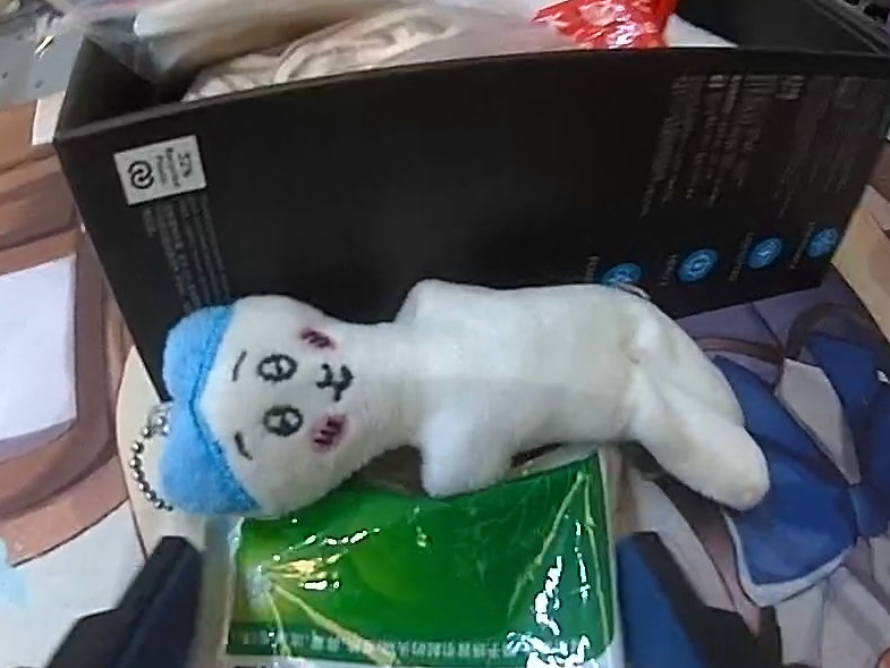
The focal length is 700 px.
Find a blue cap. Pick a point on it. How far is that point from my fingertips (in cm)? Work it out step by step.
Where the fingertips would meet: pixel (411, 545), depth ~ 13.1 cm
Blue cap: pixel (198, 482), depth ~ 10.7 cm
Forward = object depth - fingertip depth = 10.7 - 13.1 = -2.4 cm
Right of the fingertips ~ -3.4 cm
Down from the fingertips ~ -1.6 cm
Straight-line distance = sqrt(forward**2 + right**2 + down**2) = sqrt((-2.4)**2 + (-3.4)**2 + (-1.6)**2) = 4.5 cm
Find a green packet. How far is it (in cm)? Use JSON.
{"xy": [393, 647], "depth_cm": 10.8}
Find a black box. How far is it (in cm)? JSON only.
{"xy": [709, 180], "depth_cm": 13.2}
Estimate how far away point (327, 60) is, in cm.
11.8
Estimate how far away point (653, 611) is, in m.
0.10
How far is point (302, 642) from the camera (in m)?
0.11
